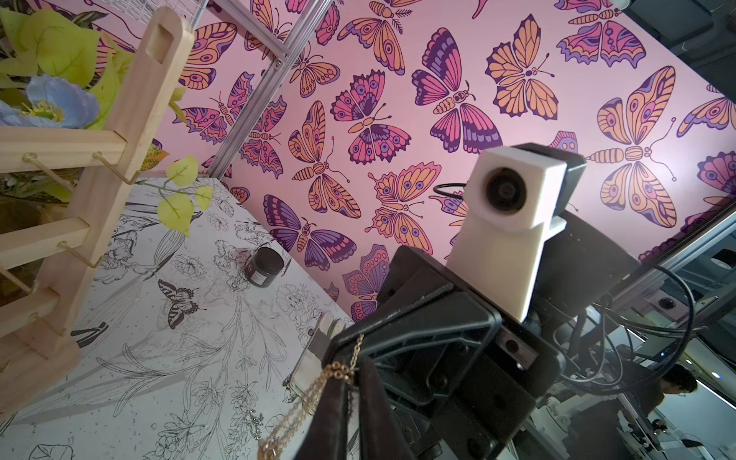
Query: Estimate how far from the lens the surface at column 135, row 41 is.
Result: roughly 446 millimetres
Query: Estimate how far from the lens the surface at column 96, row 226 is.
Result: roughly 231 millimetres
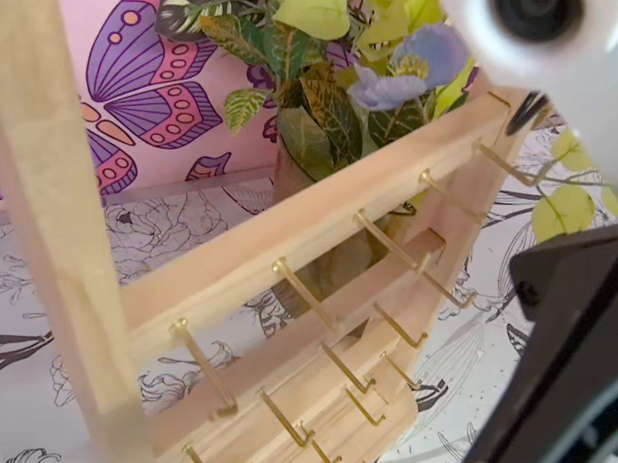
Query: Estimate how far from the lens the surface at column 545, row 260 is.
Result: roughly 134 millimetres
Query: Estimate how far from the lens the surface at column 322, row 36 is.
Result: roughly 286 millimetres
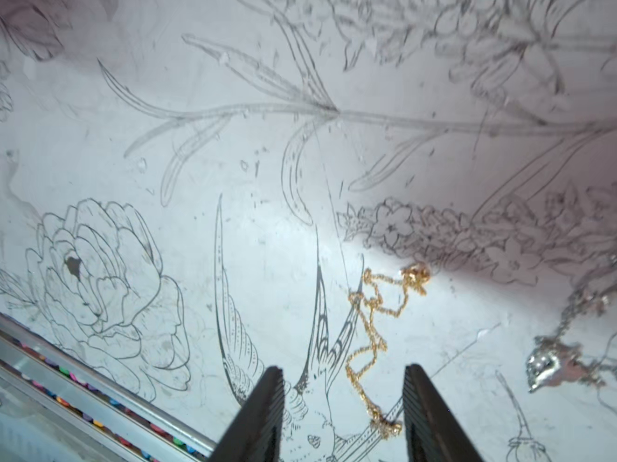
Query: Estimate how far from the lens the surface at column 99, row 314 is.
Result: roughly 233 millimetres
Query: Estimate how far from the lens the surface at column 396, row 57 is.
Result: roughly 120 millimetres
